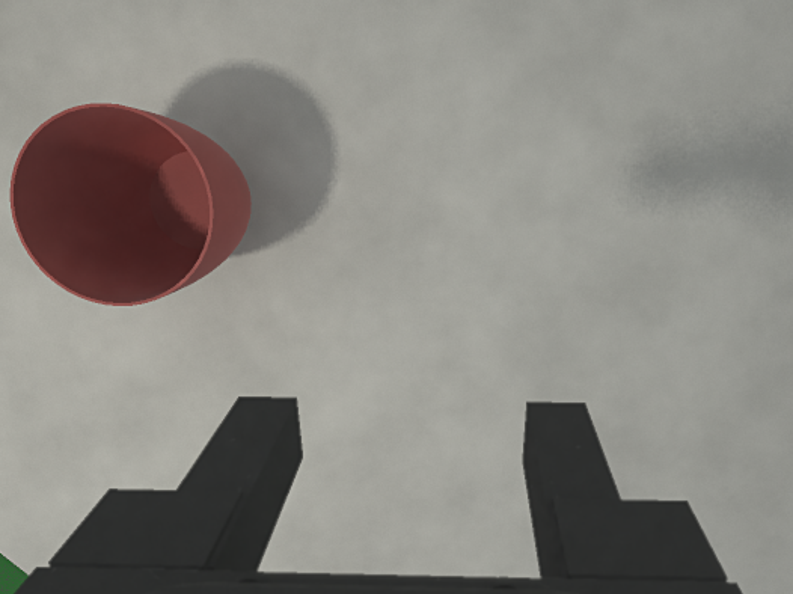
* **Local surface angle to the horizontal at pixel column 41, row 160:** 89 deg
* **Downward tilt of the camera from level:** 77 deg
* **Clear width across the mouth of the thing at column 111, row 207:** 3.5 in
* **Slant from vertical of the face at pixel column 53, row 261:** 1 deg
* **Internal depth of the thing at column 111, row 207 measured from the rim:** 3.4 in
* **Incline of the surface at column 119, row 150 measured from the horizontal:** 78 deg
